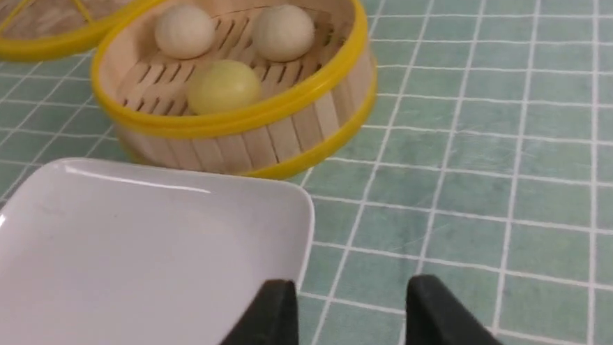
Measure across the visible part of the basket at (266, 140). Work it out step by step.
True span ≈ 20.7 cm
Edge pixels: (100, 106), (371, 51)
Apparent span = √((371 − 100)² + (106 − 51)²) = 277 px
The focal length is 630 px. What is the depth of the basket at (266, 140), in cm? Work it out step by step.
Depth = focal length × true span ÷ apparent span = 630 × 20.7 ÷ 277 = 47.1 cm
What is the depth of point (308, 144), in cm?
46.0
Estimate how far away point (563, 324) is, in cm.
34.5
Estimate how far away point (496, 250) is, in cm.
38.7
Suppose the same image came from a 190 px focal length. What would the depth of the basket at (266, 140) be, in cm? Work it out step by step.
Depth = focal length × true span ÷ apparent span = 190 × 20.7 ÷ 277 = 14.2 cm
